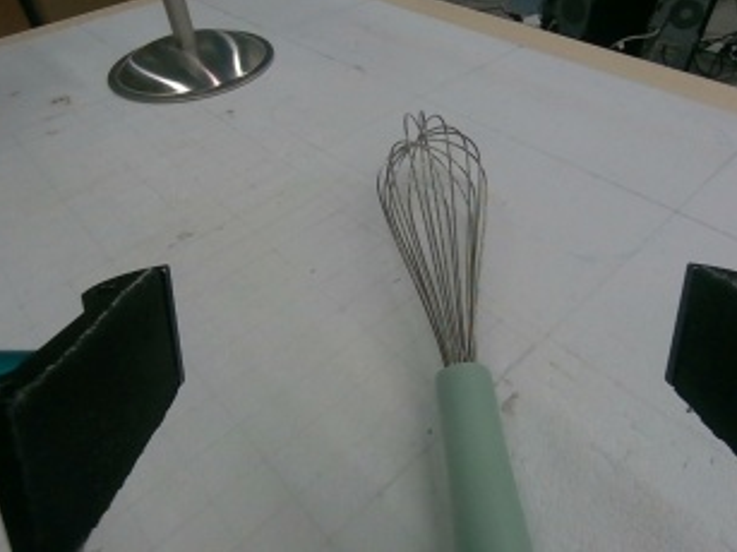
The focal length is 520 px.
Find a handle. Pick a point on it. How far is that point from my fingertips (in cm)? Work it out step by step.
Where the fingertips would meet: at (407, 294), depth ≈ 11.2 cm
Handle: at (483, 454), depth ≈ 17.5 cm
Forward = object depth - fingertip depth = 17.5 - 11.2 = 6.3 cm
Right of the fingertips ≈ 3.0 cm
Down from the fingertips ≈ 5.8 cm
Straight-line distance = sqrt(forward^2 + right^2 + down^2) = sqrt(6.3^2 + 3.0^2 + 5.8^2) = 9.1 cm
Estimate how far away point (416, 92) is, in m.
0.407
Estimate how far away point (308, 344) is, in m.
0.239
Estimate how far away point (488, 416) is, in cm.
18.6
